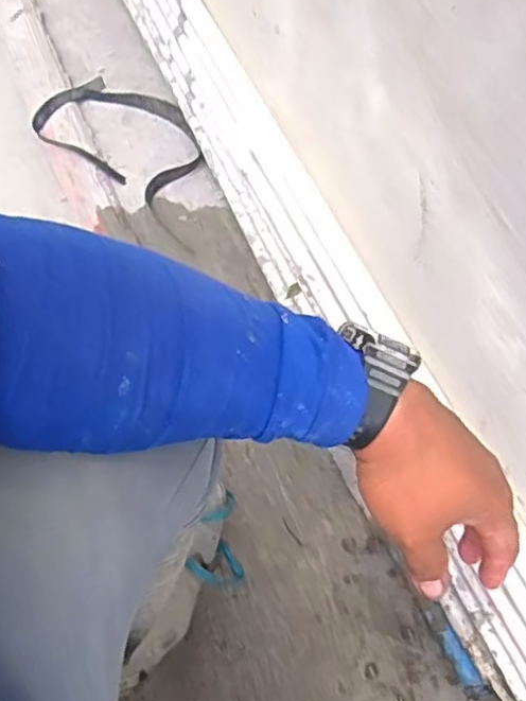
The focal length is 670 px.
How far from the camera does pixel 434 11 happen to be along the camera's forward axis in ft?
1.648

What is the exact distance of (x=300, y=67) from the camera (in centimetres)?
76.0

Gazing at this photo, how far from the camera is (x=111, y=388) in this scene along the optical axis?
0.308m

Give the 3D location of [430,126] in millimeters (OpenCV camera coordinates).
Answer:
(124, -166, 554)

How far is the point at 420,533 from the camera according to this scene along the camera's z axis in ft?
1.242

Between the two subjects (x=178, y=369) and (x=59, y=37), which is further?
(x=59, y=37)

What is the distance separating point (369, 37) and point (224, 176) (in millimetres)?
425

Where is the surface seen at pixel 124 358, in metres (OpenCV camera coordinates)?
(-0.065, 0.005, 0.306)

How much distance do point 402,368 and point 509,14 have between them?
229 mm

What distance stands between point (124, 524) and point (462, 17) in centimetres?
38.9

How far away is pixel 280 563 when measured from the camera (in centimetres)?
81.2

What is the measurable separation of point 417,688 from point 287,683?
15.2 cm

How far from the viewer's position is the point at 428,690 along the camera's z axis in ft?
2.462

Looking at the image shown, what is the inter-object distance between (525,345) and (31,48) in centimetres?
102.7

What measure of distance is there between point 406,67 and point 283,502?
20.53 inches

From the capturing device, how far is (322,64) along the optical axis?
2.292 ft

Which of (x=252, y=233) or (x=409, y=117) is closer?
(x=409, y=117)

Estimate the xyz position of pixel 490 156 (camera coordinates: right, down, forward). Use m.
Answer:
(0.155, -0.130, 0.507)

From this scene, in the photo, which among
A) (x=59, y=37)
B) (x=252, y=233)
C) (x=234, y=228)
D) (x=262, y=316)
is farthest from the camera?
(x=59, y=37)

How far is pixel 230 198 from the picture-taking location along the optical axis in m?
0.990

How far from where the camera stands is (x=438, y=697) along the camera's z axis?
74.8 centimetres

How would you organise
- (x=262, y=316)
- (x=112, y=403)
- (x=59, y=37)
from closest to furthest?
(x=112, y=403) → (x=262, y=316) → (x=59, y=37)

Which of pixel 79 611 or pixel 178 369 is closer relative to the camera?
pixel 178 369
